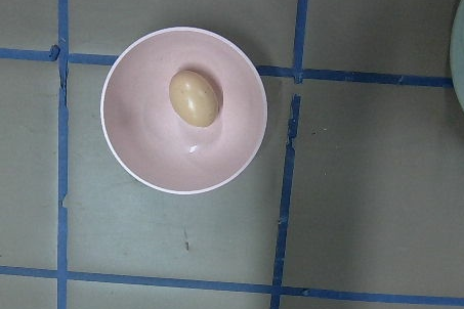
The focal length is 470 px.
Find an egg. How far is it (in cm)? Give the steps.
Position in the image: (195, 97)
Edges: (173, 77), (215, 119)
Size in pixels = √((215 - 173)² + (119 - 77)²) = 59 px
Physical size ≈ 5.6 cm
Distance = focal length · physical size / size in pixels = 470 · 5.6 / 59 = 44.6 cm
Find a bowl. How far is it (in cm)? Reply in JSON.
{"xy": [152, 134], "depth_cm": 48.4}
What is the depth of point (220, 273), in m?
0.527
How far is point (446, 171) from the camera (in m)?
0.497
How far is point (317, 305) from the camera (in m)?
0.532
